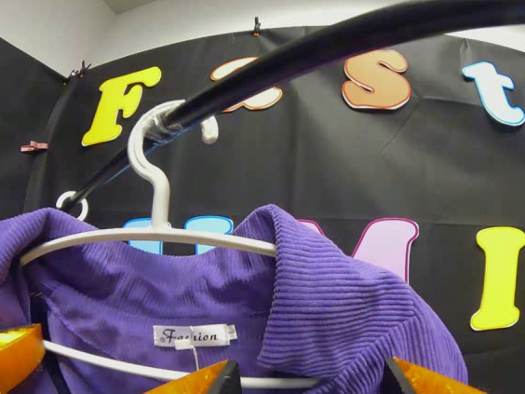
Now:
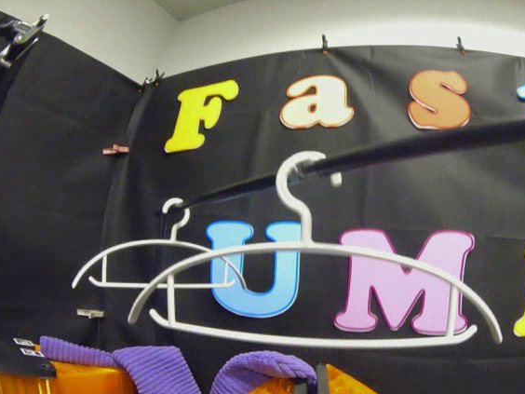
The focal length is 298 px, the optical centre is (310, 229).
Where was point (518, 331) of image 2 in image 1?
[475, 324]
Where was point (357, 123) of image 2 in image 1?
[286, 104]
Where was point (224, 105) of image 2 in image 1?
[145, 93]
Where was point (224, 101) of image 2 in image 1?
[145, 89]
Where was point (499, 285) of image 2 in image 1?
[450, 275]
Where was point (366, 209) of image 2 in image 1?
[295, 197]
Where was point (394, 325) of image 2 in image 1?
hidden
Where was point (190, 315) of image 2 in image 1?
hidden
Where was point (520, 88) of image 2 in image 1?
[466, 68]
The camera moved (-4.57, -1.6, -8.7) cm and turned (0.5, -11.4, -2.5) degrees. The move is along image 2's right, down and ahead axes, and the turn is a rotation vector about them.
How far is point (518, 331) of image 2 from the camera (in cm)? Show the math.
In image 1: (475, 324)
Lens distortion: too large to triangulate
Depth ≈ 64.1 cm
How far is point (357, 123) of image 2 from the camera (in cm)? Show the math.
In image 1: (286, 104)
Lens distortion: too large to triangulate
Depth ≈ 80.7 cm
